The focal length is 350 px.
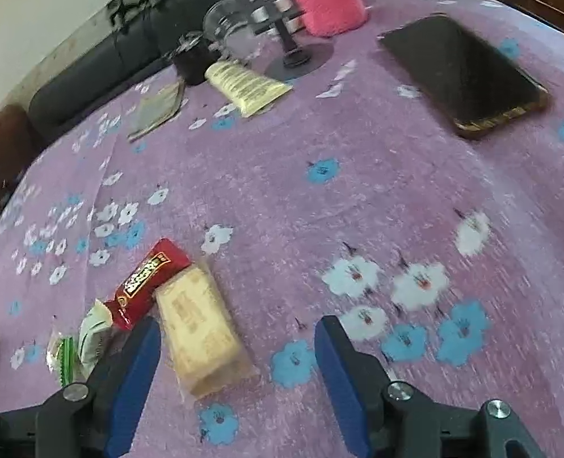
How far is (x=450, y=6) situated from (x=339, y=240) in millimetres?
292

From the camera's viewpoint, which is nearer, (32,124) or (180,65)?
(180,65)

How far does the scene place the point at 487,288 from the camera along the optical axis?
13.3 cm

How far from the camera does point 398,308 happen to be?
0.149 meters

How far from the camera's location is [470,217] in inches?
6.11

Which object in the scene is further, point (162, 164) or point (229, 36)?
point (229, 36)

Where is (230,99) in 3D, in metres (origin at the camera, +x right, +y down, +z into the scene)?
(-0.054, -0.141, 0.360)

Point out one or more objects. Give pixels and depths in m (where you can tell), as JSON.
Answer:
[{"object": "red bar", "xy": [150, 281], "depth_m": 0.211}, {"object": "beige cracker pack", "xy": [202, 326], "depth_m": 0.175}, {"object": "cream tube", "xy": [246, 84], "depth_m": 0.329}, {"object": "phone stand", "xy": [280, 19], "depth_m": 0.315}, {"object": "clear cup", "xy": [226, 19]}, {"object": "black phone", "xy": [464, 75], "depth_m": 0.206}]

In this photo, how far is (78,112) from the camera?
4.449 ft

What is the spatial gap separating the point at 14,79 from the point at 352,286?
209.6cm

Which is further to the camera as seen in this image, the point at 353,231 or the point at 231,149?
the point at 231,149

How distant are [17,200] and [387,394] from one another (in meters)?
0.715

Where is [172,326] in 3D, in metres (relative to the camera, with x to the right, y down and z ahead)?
(-0.060, 0.055, 0.183)

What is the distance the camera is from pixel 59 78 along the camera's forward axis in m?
1.313

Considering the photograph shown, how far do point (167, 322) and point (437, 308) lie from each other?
0.471 ft

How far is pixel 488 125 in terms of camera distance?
0.592 ft

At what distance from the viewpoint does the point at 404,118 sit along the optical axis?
8.57 inches

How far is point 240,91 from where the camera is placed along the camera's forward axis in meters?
0.327
